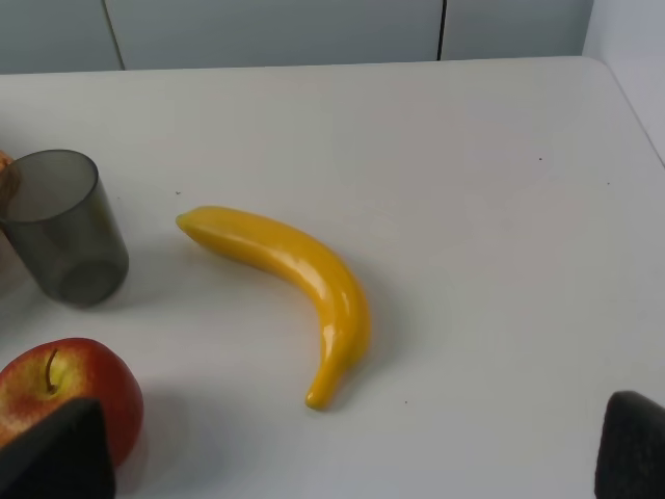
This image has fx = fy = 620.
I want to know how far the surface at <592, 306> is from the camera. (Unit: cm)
44cm.

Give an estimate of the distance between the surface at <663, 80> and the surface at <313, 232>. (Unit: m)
0.32m.

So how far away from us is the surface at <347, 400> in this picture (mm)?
397mm.

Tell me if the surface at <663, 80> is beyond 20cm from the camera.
Yes.

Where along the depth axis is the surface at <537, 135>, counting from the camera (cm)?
56cm.

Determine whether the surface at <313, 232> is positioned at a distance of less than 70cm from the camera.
Yes.

